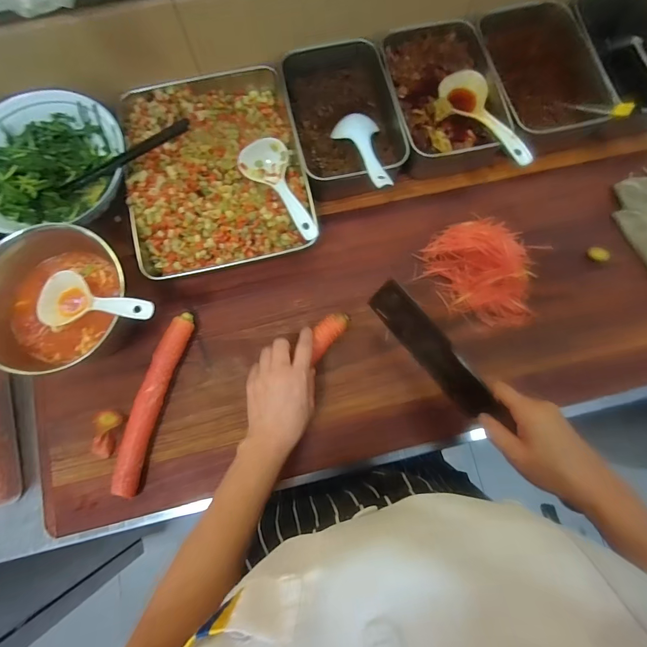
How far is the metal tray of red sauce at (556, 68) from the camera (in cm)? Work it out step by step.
Endpoints: (524, 4), (574, 129)
Actual span ≈ 21.0 cm
Apparent span = sqrt((574 - 524)^2 + (129 - 4)^2) = 135 px
Focal length ≈ 380 px
Distance from the camera = focal length * actual span / apparent span = 380 * 21.0 / 135 = 59.1 cm
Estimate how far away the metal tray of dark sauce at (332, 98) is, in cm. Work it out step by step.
Endpoints: (326, 44), (361, 175)
Actual span ≈ 19.8 cm
Apparent span = sqrt((361 - 326)^2 + (175 - 44)^2) = 136 px
Distance from the camera = focal length * actual span / apparent span = 380 * 19.8 / 136 = 55.3 cm
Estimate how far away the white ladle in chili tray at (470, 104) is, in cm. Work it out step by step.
Endpoints: (438, 97), (533, 155)
Actual span ≈ 15.7 cm
Apparent span = sqrt((533 - 438)^2 + (155 - 97)^2) = 111 px
Distance from the camera = focal length * actual span / apparent span = 380 * 15.7 / 111 = 53.7 cm
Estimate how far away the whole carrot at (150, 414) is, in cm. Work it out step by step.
Endpoints: (182, 313), (118, 496)
Actual span ≈ 24.6 cm
Apparent span = sqrt((182 - 118)^2 + (496 - 313)^2) = 194 px
Distance from the camera = focal length * actual span / apparent span = 380 * 24.6 / 194 = 48.2 cm
